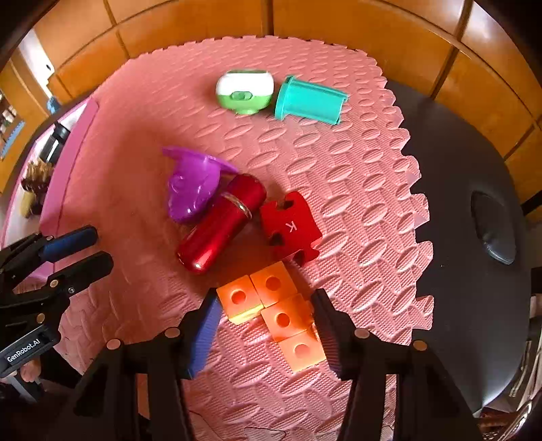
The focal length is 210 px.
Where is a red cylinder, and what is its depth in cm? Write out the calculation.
Location: (243, 195)
Opposite edges: (185, 267), (257, 179)
Apparent size = √((257 - 185)² + (267 - 179)²) = 114 px
True size ≈ 6.9 cm
Depth = focal length · true size / apparent size = 210 · 6.9 / 114 = 12.7 cm
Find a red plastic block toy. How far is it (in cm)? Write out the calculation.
Location: (290, 228)
Opposite edges: (281, 209), (306, 262)
Apparent size = √((306 - 281)² + (262 - 209)²) = 59 px
True size ≈ 3.6 cm
Depth = focal length · true size / apparent size = 210 · 3.6 / 59 = 12.8 cm
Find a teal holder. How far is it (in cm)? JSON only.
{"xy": [300, 98], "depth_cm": 15.0}
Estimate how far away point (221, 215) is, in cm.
12.0
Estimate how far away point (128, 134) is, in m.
0.185
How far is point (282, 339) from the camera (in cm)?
10.0
